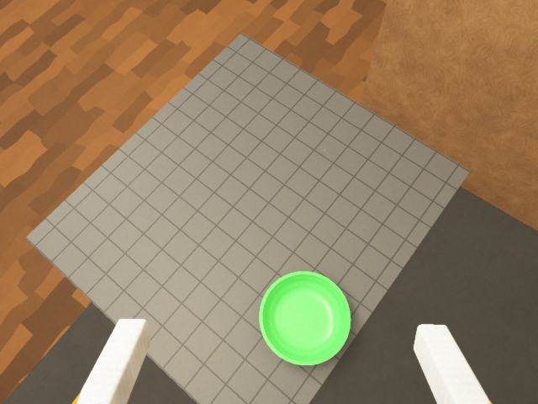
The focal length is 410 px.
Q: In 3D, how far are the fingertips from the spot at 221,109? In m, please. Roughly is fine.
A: 0.38 metres
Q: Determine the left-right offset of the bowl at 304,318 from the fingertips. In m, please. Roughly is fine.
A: 0.03 metres right
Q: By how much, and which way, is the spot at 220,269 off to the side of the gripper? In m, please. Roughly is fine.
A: 0.05 metres left
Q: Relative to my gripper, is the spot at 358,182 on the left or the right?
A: right
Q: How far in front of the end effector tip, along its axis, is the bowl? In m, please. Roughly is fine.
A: 0.20 metres
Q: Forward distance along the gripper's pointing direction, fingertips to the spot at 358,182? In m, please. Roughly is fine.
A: 0.31 metres
